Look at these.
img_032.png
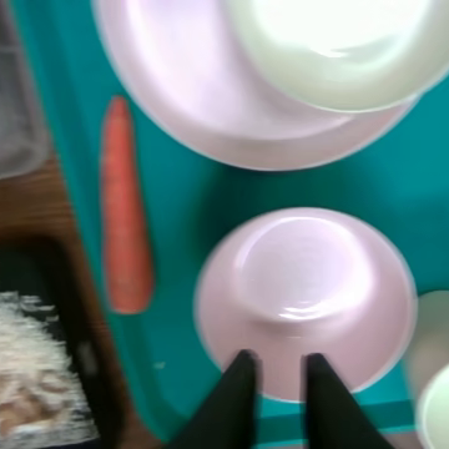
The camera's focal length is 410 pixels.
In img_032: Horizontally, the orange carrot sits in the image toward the left.
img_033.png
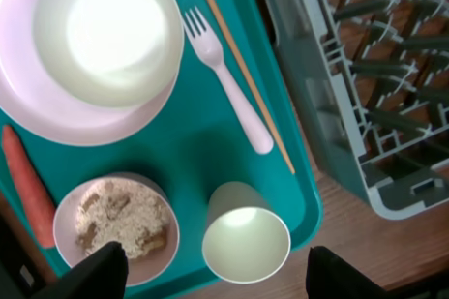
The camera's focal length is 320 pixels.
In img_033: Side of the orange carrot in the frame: left.
